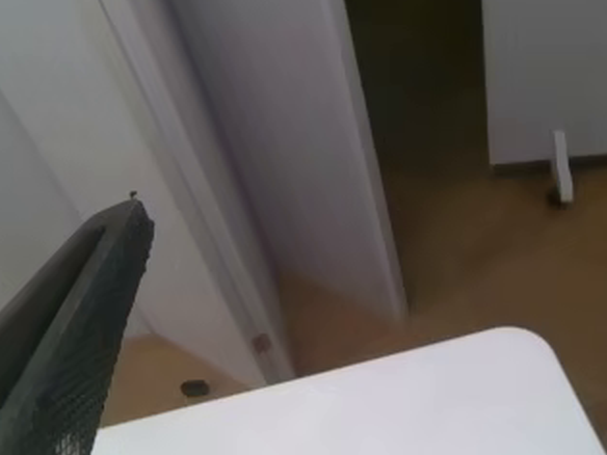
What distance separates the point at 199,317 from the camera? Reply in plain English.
About 119.6 centimetres.

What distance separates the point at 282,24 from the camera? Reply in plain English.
About 94.4 centimetres.

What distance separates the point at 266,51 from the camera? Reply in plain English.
About 100.0 centimetres.

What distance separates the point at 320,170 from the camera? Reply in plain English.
About 112.5 centimetres.

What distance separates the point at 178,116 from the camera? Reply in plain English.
About 86.0 centimetres.

